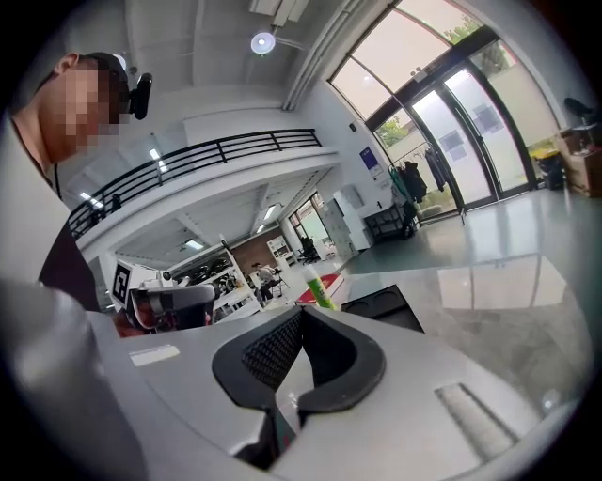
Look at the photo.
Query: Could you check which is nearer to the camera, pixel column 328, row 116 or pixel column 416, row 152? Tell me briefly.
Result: Closer: pixel column 416, row 152
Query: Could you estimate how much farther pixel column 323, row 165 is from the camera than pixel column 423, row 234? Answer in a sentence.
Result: It's 3.3 feet deeper.
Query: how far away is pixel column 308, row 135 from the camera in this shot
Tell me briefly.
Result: 11.5 feet or so.
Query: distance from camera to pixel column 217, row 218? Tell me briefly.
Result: Depth: 11.7 feet.
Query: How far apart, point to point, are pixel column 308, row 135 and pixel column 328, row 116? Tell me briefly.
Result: Around 2.6 feet.
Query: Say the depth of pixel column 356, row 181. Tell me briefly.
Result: Estimated at 11.0 feet.
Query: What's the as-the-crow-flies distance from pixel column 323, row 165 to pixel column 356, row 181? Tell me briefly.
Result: Around 3.0 feet.
